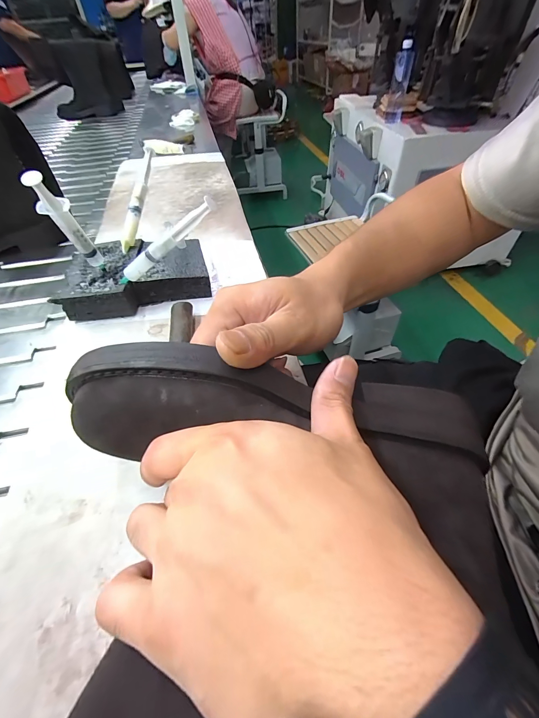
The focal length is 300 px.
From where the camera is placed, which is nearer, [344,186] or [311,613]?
[311,613]

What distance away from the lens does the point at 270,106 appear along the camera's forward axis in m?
2.062

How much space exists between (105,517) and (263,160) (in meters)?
2.555

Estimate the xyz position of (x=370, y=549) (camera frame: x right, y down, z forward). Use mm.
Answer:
(30, 56, 89)

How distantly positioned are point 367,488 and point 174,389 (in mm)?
107

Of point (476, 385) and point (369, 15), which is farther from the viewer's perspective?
point (369, 15)

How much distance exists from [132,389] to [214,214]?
0.467 meters

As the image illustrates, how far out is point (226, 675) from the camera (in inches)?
3.46

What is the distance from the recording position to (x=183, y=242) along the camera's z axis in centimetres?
30.6

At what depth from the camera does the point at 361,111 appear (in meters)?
1.419

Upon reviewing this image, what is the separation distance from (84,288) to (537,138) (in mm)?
444

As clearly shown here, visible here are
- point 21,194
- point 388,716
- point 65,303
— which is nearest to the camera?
point 388,716

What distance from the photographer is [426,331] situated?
1469mm

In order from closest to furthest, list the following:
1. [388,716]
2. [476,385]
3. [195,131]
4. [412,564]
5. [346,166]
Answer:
1. [388,716]
2. [412,564]
3. [476,385]
4. [195,131]
5. [346,166]

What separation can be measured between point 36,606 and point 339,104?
6.604 ft

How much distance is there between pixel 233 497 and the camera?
11.0 centimetres

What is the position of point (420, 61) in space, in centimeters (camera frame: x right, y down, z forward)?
(64.4, -127.0, 129.5)

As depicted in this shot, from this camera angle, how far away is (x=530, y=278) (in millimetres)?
1293

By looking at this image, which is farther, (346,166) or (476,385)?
(346,166)

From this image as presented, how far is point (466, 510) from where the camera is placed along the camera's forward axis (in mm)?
163

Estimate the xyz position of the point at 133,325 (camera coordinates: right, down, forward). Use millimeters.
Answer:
(-157, -39, 352)

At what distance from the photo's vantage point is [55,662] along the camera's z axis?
169 millimetres

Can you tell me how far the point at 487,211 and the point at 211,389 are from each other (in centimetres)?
32.3
